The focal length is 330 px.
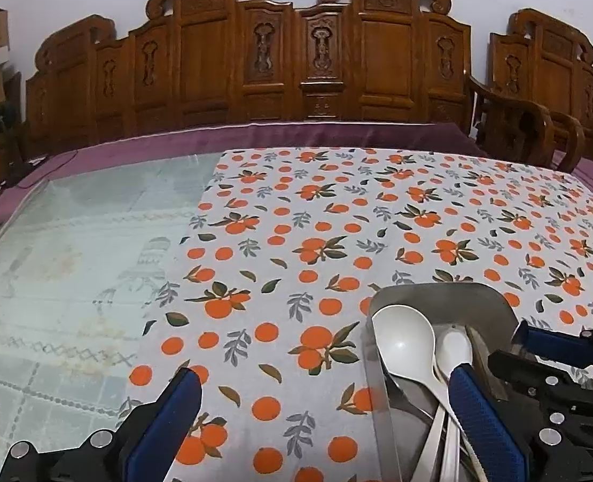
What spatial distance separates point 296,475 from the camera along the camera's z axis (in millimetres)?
181

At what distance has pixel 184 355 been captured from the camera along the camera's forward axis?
26.7 centimetres

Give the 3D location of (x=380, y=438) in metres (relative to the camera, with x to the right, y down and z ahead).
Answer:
(0.057, 0.137, 0.193)

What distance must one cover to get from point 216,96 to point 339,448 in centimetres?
128.2

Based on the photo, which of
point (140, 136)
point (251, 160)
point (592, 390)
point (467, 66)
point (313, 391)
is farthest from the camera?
point (140, 136)

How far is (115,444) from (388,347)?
0.726 ft

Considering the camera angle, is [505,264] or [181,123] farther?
[181,123]

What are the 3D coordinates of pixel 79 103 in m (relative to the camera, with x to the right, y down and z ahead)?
(-1.026, -0.675, 1.205)

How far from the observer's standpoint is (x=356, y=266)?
13.81 inches

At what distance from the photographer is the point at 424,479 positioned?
150mm

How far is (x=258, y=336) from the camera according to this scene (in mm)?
281

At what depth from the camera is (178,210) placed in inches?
18.60

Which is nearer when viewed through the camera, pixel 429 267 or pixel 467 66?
pixel 429 267

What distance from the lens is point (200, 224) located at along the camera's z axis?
43.2 cm

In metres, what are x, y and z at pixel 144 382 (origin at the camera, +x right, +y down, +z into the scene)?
(-0.135, 0.117, 0.244)

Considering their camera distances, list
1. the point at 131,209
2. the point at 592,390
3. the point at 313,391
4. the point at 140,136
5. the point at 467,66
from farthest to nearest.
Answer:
the point at 140,136 → the point at 467,66 → the point at 131,209 → the point at 313,391 → the point at 592,390

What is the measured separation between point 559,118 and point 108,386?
1147mm

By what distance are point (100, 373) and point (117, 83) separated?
138.3cm

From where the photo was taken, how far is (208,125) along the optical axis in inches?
48.57

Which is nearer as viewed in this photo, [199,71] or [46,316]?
[46,316]

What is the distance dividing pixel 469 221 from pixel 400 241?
0.129 meters

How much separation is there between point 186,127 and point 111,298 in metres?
1.081

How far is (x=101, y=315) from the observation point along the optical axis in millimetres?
314
